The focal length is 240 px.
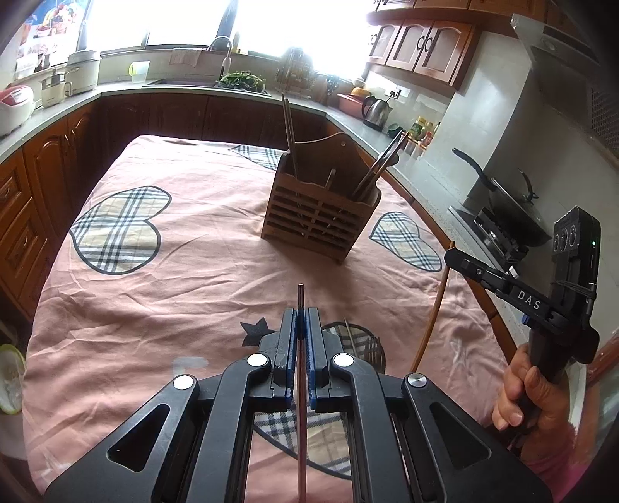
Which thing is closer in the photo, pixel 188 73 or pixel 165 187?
pixel 165 187

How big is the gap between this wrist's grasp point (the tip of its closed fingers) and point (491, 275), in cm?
15.9

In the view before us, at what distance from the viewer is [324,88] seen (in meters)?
1.499

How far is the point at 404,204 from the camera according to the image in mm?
663

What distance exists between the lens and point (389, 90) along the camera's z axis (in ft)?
4.887

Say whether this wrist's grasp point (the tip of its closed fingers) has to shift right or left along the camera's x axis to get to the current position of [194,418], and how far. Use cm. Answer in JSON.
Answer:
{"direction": "left", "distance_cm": 3.2}

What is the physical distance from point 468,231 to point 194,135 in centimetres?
145.2

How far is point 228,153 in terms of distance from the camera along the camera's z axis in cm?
57.0

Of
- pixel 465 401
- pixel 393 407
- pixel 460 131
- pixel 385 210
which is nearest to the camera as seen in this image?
pixel 393 407

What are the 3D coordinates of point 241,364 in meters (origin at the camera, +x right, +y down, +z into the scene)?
(-0.020, 0.039, 0.076)

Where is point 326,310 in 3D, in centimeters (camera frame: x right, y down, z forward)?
(3.9, 7.6, 31.5)

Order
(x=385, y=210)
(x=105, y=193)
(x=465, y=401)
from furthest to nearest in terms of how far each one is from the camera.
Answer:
(x=385, y=210), (x=105, y=193), (x=465, y=401)

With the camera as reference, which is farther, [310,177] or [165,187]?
[165,187]

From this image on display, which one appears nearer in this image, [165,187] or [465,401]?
[465,401]

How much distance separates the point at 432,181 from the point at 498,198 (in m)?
0.343

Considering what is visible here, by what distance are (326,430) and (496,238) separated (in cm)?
79.3

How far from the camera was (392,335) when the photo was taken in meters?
0.315

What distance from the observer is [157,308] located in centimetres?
23.4

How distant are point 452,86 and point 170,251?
1.255 meters

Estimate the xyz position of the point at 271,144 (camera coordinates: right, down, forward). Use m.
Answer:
(-0.164, -0.689, 1.391)

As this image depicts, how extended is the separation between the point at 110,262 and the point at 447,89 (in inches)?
58.47

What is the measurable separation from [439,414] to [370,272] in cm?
35.7

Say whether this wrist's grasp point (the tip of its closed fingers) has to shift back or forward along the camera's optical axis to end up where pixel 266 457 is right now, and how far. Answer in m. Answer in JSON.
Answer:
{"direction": "forward", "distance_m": 0.030}

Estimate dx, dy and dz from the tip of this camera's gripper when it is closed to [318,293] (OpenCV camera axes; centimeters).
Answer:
(2.9, 2.1, 20.1)

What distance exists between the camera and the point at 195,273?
288 mm

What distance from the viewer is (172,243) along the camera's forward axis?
12.09 inches

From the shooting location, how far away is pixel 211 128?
1213 millimetres
